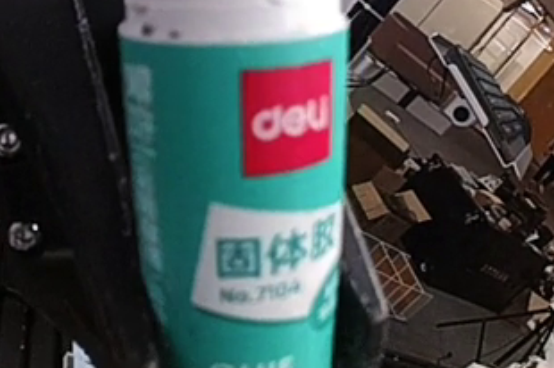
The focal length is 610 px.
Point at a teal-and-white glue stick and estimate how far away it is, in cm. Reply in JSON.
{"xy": [233, 33], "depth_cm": 5.2}
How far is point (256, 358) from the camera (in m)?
0.064
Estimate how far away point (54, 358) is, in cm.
48.3
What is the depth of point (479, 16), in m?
3.917
